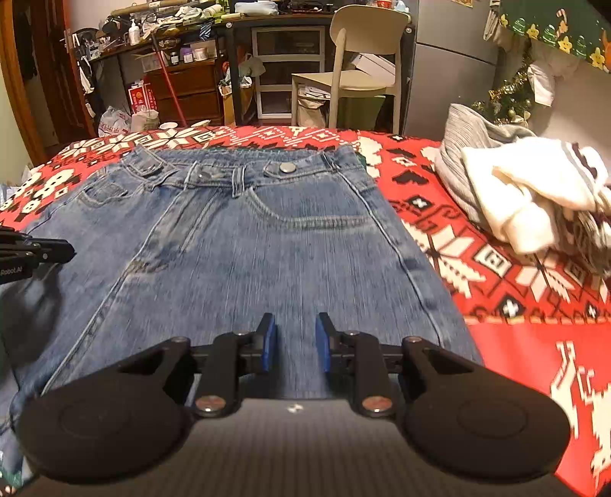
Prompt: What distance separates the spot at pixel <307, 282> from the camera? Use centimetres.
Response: It's 19.0 cm away.

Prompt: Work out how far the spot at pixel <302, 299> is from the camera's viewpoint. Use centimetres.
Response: The camera is 18.1 cm from the spot at pixel <302, 299>.

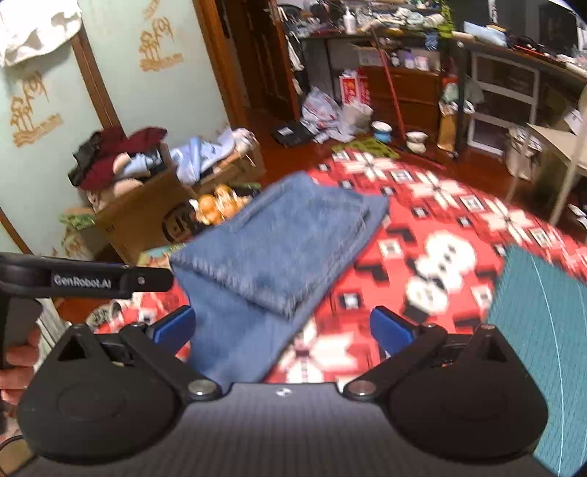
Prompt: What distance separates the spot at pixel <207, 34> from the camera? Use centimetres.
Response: It's 125.8 cm away.

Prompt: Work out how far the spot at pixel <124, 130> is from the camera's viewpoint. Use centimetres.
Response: The camera is 121.0 cm from the spot at pixel <124, 130>.

